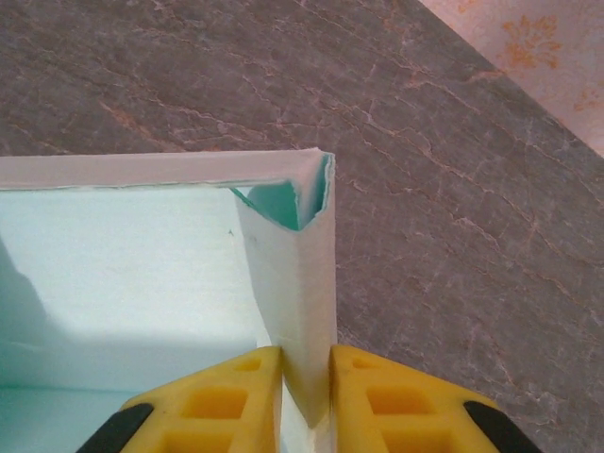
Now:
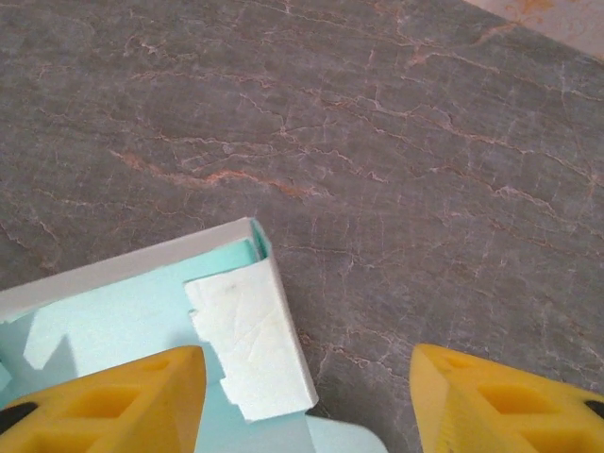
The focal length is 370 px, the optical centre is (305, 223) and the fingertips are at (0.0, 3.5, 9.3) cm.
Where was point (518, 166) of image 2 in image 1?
[478, 202]
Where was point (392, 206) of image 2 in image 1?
[366, 215]
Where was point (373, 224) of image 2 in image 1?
[346, 228]
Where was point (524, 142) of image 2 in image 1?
[487, 181]
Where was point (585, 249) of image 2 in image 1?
[516, 284]
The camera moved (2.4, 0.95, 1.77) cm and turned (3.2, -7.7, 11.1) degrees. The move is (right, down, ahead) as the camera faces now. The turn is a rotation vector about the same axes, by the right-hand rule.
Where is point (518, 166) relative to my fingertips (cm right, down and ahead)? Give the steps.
Same point in image 1: (478, 202)
Lens distortion: small
Without the rotation = (478, 202) rotated by (-3.2, 7.7, -11.1) degrees = (536, 182)
Shift in x = 536 - 518 = 18 px
Pixels from centre = 536 - 305 = 231 px
Depth = (focal length · move right - pixels from centre · move ahead) / shift = (370 · 2.4 - 231 · 1.77) / 18 = (888 - 408.87) / 18 = 479.13 / 18 = 26.6 cm
Right of the camera ≈ 15.5 cm
Down from the camera ≈ -4.1 cm
Offset = (right, down, depth) - fingertips = (15.5, -4.1, 26.6) - (0.0, 3.5, 9.3) = (15.5, -7.6, 17.3) cm
Between the fingers? no
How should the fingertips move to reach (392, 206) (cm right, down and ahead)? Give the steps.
Same point in image 1: (366, 215)
Lens distortion: small
Without the rotation = (366, 215) rotated by (-3.2, 7.7, -11.1) degrees = (417, 219)
Shift in x = 417 - 392 = 25 px
Pixels from centre = 417 - 305 = 112 px
Depth = (focal length · move right - pixels from centre · move ahead) / shift = (370 · 2.4 - 112 · 1.77) / 25 = (888 - 198.24) / 25 = 689.76 / 25 = 27.6 cm
Right of the camera = (x - centre x) · depth / focal length = (392 - 305) · 27.6 / 370 = 6.5 cm
Down from the camera = (y - centre y) · depth / focal length = (206 - 223) · 27.6 / 370 = -1.3 cm
Offset = (right, down, depth) - fingertips = (6.5, -1.3, 27.6) - (0.0, 3.5, 9.3) = (6.5, -4.8, 18.3) cm
Between the fingers? no
